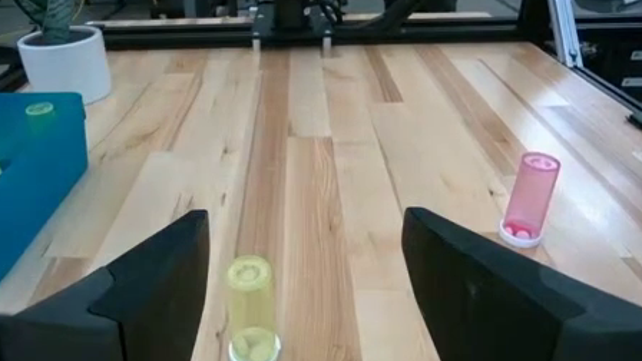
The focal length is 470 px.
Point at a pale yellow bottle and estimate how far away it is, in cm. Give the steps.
Location: (254, 350)
Edge pixels: (228, 315), (275, 315)
Size in the image = 275 - 228 = 47 px
Physical size: about 2.4 cm
Distance = focal length * physical size / size in the image = 470 * 2.4 / 47 = 24.0 cm
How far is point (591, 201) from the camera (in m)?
0.366
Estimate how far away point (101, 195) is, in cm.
39.2
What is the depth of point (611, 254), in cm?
31.3
